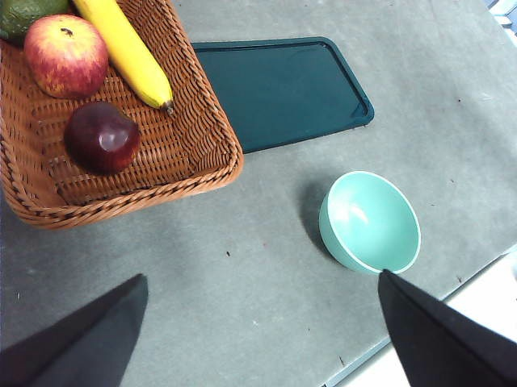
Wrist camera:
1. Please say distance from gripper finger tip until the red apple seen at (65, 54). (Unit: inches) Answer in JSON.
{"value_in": 11.9}
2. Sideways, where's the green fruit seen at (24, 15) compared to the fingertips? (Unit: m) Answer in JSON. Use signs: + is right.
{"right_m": -0.224}
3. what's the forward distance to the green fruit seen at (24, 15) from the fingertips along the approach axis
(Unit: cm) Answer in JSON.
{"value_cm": 27.1}
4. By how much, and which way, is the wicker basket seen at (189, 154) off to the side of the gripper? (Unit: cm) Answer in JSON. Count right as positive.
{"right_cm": -8.2}
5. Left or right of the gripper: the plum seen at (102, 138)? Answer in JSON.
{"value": "left"}
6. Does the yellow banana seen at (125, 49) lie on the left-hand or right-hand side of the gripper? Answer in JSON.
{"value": "left"}
